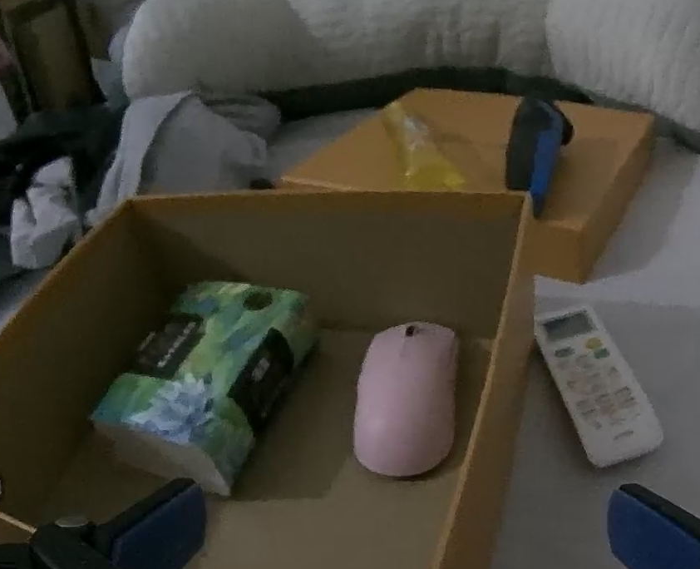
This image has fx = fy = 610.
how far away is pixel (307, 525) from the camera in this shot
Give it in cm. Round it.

32

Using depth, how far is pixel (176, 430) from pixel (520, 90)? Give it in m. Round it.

0.59

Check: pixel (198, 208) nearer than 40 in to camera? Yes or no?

Yes

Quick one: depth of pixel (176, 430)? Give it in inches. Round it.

13

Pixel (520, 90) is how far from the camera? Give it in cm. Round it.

72

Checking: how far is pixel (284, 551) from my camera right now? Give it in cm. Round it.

31

